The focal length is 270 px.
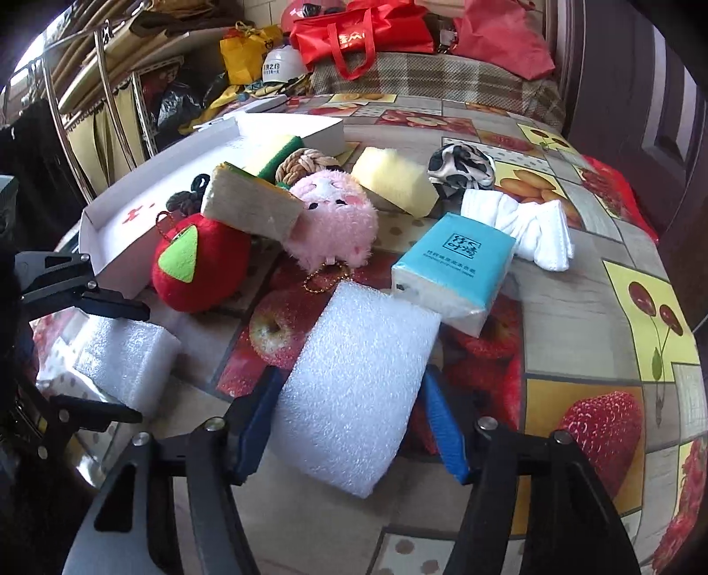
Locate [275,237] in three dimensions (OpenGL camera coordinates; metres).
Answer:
(-0.040, 0.033, -0.139)

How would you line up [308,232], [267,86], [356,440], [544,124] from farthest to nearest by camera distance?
[267,86] > [544,124] > [308,232] > [356,440]

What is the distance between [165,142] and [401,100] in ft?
3.452

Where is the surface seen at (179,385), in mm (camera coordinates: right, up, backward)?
(-98, -49, -128)

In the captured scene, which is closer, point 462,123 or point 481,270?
point 481,270

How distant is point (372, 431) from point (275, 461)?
0.048 meters

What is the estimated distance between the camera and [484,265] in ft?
0.409

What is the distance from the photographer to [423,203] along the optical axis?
0.168 m

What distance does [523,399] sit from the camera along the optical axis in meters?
0.108

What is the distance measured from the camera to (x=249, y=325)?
15.0 centimetres

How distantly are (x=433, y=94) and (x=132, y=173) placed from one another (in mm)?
726

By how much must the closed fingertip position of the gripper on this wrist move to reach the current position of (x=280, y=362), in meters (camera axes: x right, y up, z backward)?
(-0.037, 0.004, -0.005)

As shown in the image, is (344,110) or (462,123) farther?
(344,110)

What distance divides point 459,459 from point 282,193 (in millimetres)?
136

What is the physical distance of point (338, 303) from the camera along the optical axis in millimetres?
128

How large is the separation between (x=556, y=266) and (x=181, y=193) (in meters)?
0.262

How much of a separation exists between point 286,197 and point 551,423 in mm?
178

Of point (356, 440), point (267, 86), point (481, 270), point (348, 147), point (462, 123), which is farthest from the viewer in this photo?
point (267, 86)

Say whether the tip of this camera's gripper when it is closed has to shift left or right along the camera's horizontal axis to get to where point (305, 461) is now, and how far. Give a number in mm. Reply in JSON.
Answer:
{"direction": "left", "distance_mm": 19}

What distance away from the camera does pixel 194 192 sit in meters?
0.161

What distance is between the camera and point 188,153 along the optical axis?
33.3cm

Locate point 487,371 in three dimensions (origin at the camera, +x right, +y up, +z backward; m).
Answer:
(0.068, -0.036, -0.121)

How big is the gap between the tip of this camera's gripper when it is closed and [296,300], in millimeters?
56

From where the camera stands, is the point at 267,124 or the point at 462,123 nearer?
the point at 267,124

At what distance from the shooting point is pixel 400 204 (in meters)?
0.166

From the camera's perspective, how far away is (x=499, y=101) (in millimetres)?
488

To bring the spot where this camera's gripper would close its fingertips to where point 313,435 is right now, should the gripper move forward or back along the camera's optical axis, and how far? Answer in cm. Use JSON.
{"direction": "back", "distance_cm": 3.4}
